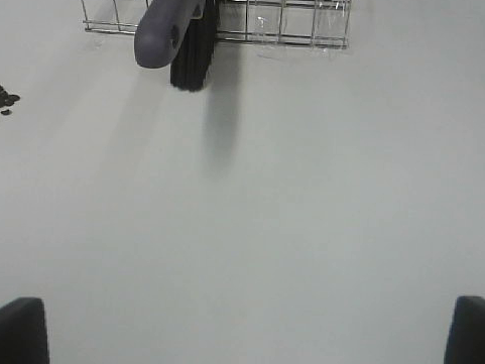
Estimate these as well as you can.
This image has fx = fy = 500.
Right now, the brush near <177, 18> is 0.301 m from the gripper tips.
